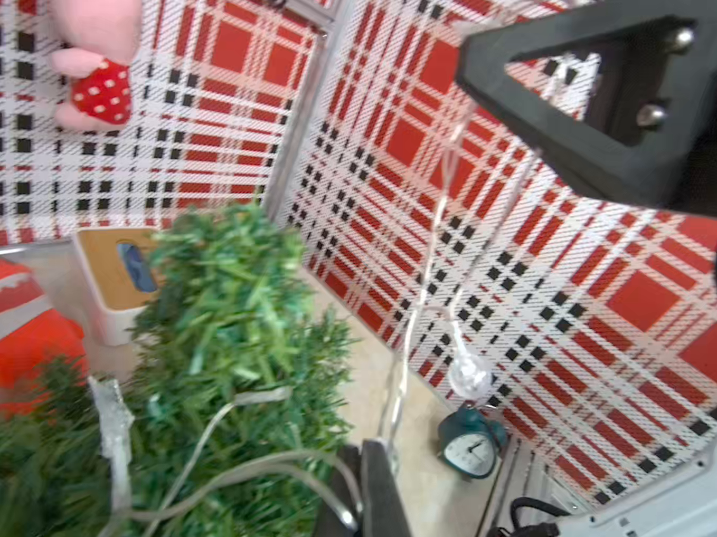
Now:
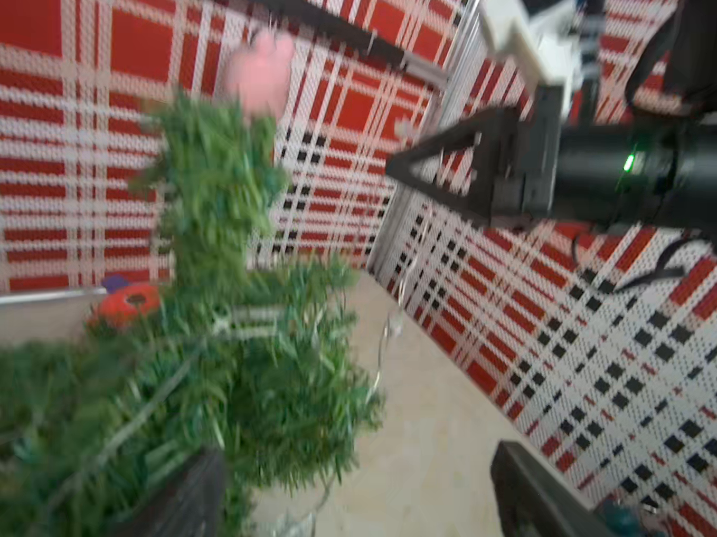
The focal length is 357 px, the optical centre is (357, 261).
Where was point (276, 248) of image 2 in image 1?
[150, 201]
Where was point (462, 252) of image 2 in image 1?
[351, 203]
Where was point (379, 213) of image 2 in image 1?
[268, 162]
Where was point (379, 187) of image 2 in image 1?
[266, 134]
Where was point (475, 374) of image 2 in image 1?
[365, 314]
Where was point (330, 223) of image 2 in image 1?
[213, 173]
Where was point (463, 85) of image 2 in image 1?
[347, 28]
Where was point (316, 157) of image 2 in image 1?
[189, 99]
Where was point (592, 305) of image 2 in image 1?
[457, 248]
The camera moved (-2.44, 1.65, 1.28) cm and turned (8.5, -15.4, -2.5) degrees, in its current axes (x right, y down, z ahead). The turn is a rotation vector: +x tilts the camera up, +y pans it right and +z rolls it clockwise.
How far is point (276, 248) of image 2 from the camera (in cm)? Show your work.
Same point in image 1: (150, 201)
Lens distortion: small
With the camera's turn undone = (150, 201) rotated by (-8.5, 15.4, 2.5) degrees = (267, 252)
Disparity in x = 267 - 276 = -9 px, too small to triangulate
Depth by eye ≈ 78.3 cm
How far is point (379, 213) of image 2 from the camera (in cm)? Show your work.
Same point in image 1: (268, 162)
Lens distortion: small
With the camera's turn undone = (268, 162) rotated by (-8.5, 15.4, 2.5) degrees = (370, 218)
Disparity in x = 370 - 379 = -9 px, too small to triangulate
Depth by eye ≈ 89.2 cm
